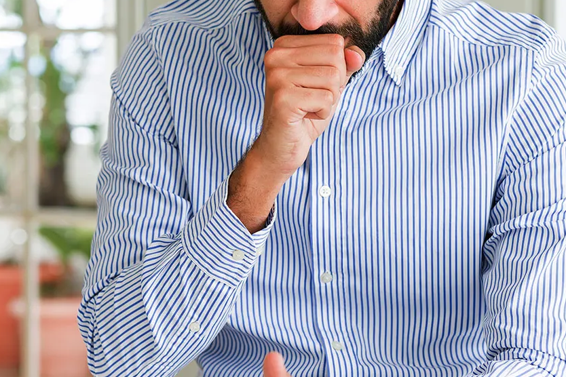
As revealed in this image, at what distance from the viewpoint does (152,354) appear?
143 cm

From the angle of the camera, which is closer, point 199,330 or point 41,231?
point 199,330

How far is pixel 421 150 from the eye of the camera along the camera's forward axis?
152 centimetres

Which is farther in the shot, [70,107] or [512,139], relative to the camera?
[70,107]

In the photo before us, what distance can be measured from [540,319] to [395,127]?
31 cm

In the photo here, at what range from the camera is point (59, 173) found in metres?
5.46

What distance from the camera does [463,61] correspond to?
1.54 meters

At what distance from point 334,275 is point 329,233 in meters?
0.06

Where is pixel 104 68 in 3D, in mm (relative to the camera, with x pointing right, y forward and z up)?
(-789, 5137, 534)

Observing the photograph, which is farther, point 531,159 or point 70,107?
point 70,107

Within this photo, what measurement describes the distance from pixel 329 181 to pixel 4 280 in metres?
4.17

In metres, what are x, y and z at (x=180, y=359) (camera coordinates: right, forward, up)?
(-0.13, 1.45, -0.21)

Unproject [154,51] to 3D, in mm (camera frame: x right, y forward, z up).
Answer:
(-179, 1613, 190)

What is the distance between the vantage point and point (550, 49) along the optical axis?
61.3 inches

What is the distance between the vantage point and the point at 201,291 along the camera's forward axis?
1392mm

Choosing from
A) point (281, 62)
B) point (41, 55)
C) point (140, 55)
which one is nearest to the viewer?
point (281, 62)

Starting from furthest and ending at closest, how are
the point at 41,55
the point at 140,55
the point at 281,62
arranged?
1. the point at 41,55
2. the point at 140,55
3. the point at 281,62

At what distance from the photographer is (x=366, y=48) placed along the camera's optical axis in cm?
142

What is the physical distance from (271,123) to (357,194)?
24cm

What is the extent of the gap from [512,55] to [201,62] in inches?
16.1

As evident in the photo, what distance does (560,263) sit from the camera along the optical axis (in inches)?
55.8

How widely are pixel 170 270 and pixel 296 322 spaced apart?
22 cm

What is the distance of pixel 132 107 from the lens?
1.58m
